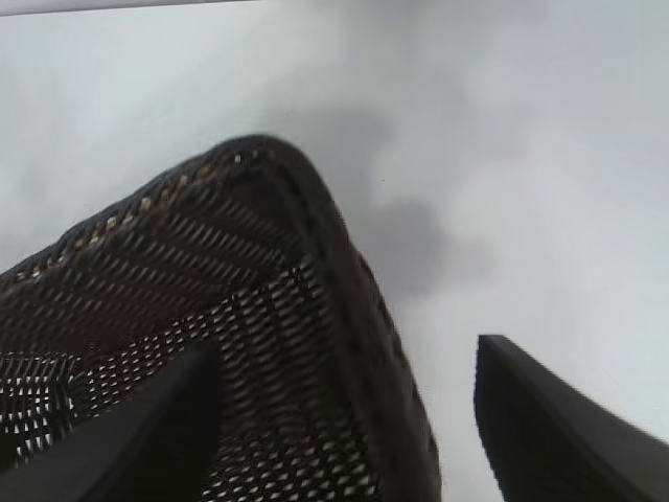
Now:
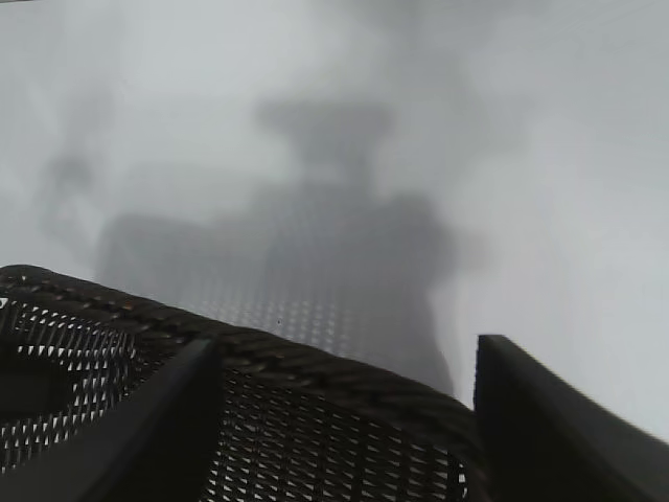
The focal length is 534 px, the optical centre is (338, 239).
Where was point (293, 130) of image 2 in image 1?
[293, 136]
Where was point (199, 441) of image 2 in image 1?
on the gripper
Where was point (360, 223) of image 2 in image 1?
[359, 229]
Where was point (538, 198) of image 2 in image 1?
[537, 205]
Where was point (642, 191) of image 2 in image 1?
[640, 200]
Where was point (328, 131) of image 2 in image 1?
[328, 137]
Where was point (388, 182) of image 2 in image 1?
[387, 188]
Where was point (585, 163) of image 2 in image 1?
[584, 171]
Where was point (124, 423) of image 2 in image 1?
on the gripper
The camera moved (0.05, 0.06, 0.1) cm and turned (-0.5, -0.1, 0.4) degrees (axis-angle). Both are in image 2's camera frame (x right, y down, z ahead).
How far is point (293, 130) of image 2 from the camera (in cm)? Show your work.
Match in image 1: (293, 136)
Lens distortion: small
Without the rotation = (293, 136) rotated by (0.5, 0.1, -0.4) degrees = (293, 131)
Shift in y = 131 − 130 = 1 px, too small to triangulate
Estimated depth ≈ 41.2 cm
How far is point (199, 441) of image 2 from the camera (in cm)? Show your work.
Match in image 1: it moves with the camera, so can't triangulate
Estimated depth ≈ 11.5 cm
